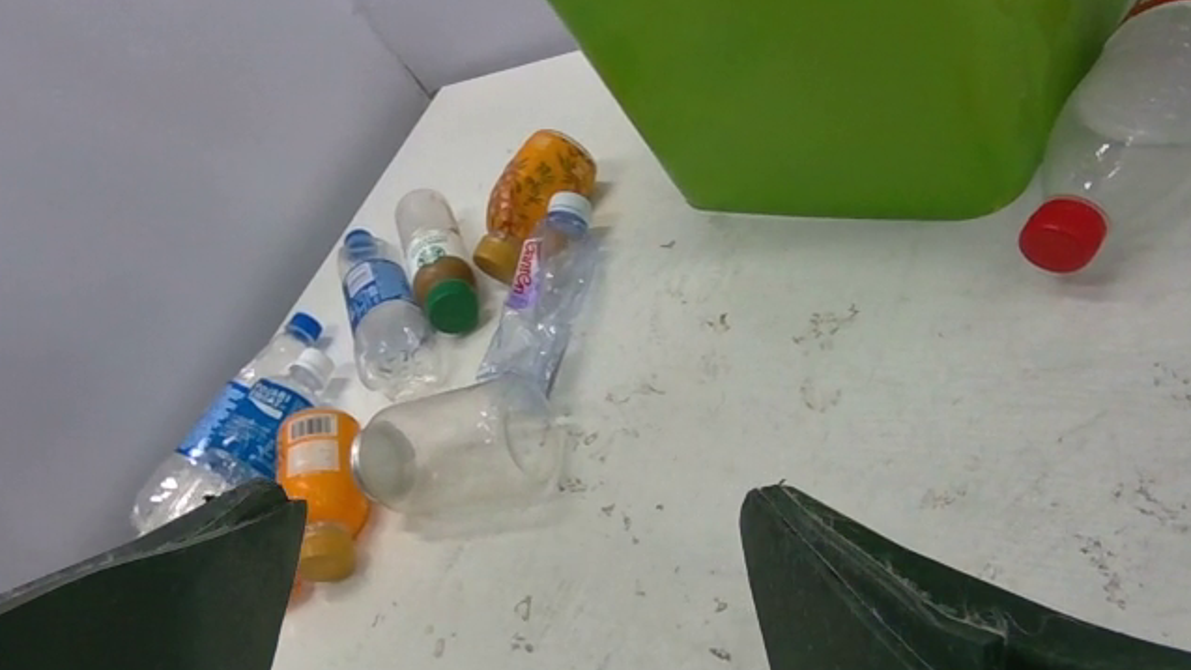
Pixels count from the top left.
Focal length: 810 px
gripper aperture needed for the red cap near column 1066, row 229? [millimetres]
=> 31 millimetres
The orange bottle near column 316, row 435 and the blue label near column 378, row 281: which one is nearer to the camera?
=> the orange bottle
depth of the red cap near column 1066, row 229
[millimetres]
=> 355 millimetres
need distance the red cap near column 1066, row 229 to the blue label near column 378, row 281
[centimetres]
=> 47.7 centimetres
